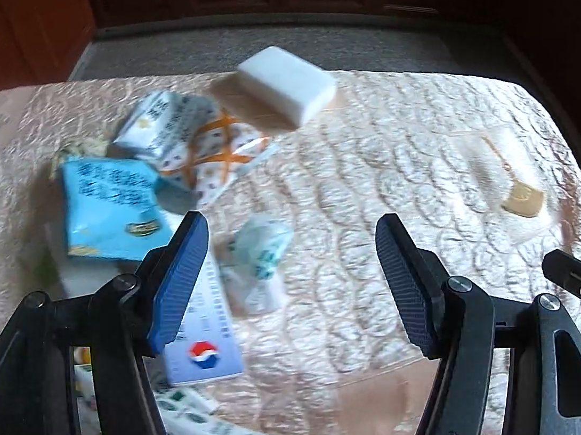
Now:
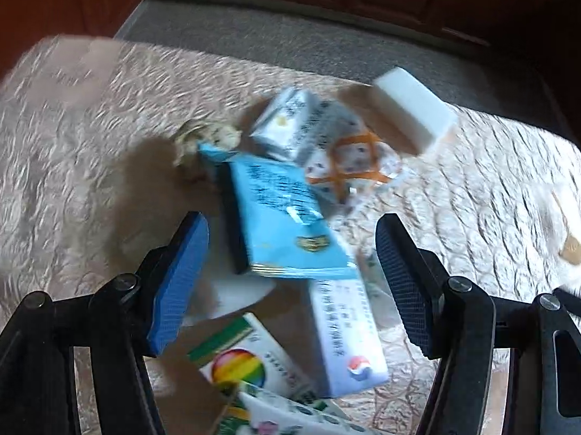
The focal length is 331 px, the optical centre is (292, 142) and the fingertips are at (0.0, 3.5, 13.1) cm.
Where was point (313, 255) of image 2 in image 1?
[142, 239]
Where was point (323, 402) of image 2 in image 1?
[178, 391]
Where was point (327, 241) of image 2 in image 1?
[158, 225]
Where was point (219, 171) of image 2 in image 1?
[61, 174]
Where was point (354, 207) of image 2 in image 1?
[205, 192]
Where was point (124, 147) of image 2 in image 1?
[30, 175]
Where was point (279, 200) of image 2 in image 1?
[112, 192]
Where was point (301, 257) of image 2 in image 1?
[128, 241]
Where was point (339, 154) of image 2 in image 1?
[197, 143]
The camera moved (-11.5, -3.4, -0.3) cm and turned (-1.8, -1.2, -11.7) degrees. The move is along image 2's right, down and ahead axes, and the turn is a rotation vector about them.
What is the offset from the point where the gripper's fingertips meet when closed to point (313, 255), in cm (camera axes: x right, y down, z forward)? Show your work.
Same point in image 1: (142, 239)
Lens distortion: too large to triangulate
Depth ≈ 19.0 cm
Right of the camera ≈ 1.3 cm
Down from the camera ≈ 6.8 cm
From the fingertips = (right, down, depth) - fingertips = (1.3, 6.8, 19.0) - (0.0, 3.5, 13.1) = (1.3, 3.3, 5.9) cm
Would the fingertips close on that exact spot? no
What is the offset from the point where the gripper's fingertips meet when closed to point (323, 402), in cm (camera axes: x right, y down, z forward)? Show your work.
Same point in image 1: (178, 391)
Lens distortion: too large to triangulate
Depth ≈ 16.0 cm
Right of the camera ≈ 2.0 cm
Down from the camera ≈ 16.4 cm
From the fingertips = (right, down, depth) - fingertips = (2.0, 16.4, 16.0) - (0.0, 3.5, 13.1) = (2.0, 12.9, 2.9) cm
Would the fingertips close on that exact spot? no
